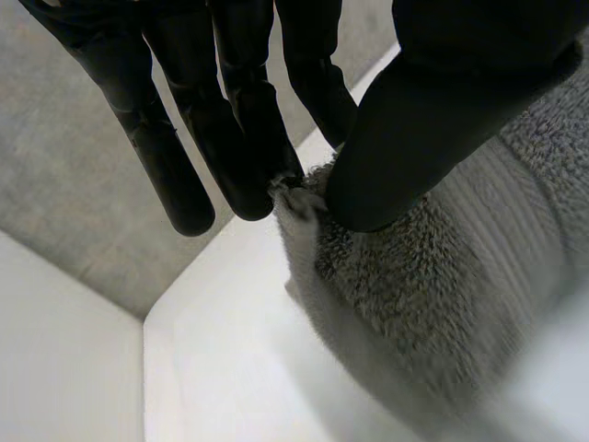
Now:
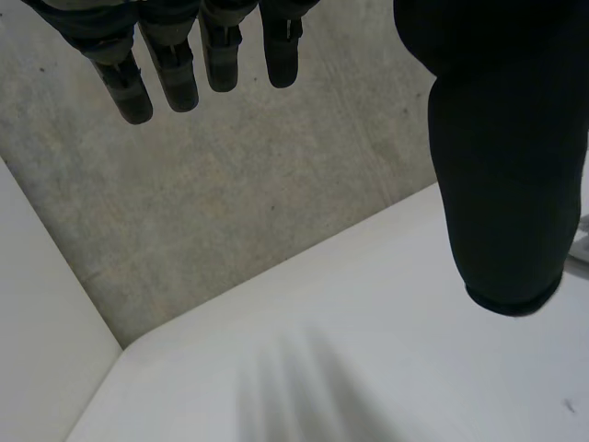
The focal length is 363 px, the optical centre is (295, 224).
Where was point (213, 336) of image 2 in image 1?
[224, 274]
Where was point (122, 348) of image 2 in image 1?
[142, 321]
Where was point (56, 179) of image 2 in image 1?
[7, 194]
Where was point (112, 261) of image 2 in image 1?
[98, 251]
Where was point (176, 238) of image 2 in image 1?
[148, 209]
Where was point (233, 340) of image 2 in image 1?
[244, 269]
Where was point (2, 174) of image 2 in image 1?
out of view
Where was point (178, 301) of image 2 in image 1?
[172, 263]
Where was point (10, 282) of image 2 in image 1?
[25, 298]
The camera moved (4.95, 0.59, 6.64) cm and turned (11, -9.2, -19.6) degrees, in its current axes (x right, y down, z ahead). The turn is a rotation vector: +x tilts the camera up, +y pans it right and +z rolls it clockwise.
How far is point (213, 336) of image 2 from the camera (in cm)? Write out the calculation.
In image 1: (224, 274)
Lens distortion: small
Without the rotation = (224, 274) rotated by (-11, 9.2, 19.6) degrees = (256, 327)
Disparity in x = 256 - 213 = 43 px
Pixels from centre = 256 - 295 = -39 px
Depth = (focal length × move right - pixels from centre × move ahead) / disparity = (363 × 4.95 - (-39) × 6.64) / 43 = (1796.85 - (-258.96)) / 43 = 2055.81 / 43 = 47.8 cm
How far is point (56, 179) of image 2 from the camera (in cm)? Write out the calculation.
In image 1: (7, 194)
Lens distortion: small
Without the rotation = (7, 194) rotated by (-11, 9.2, 19.6) degrees = (107, 187)
Disparity in x = 107 - 56 = 51 px
Pixels from centre = 107 - 295 = -188 px
Depth = (focal length × move right - pixels from centre × move ahead) / disparity = (363 × 4.95 - (-188) × 6.64) / 51 = (1796.85 - (-1248.32)) / 51 = 3045.17 / 51 = 59.7 cm
